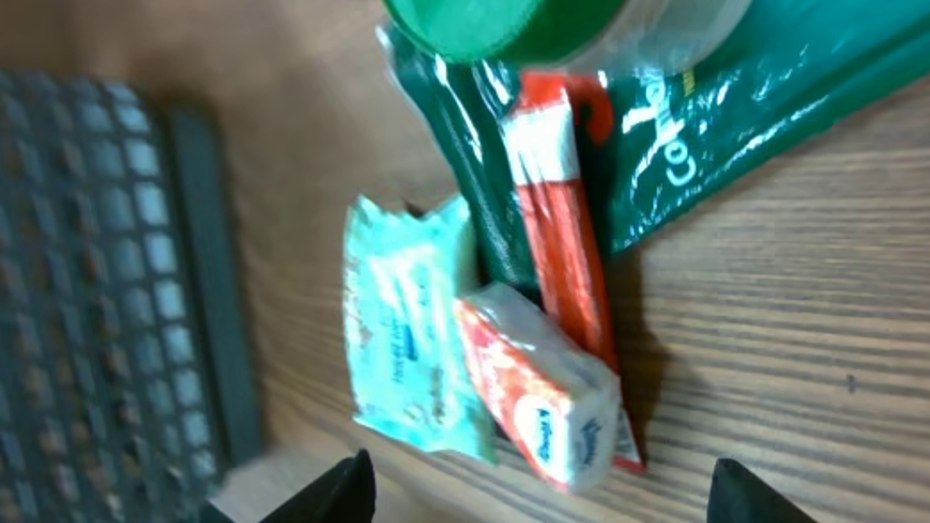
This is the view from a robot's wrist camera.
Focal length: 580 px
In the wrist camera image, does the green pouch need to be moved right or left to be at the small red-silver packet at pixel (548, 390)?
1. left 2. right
1
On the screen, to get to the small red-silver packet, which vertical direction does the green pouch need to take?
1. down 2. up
1
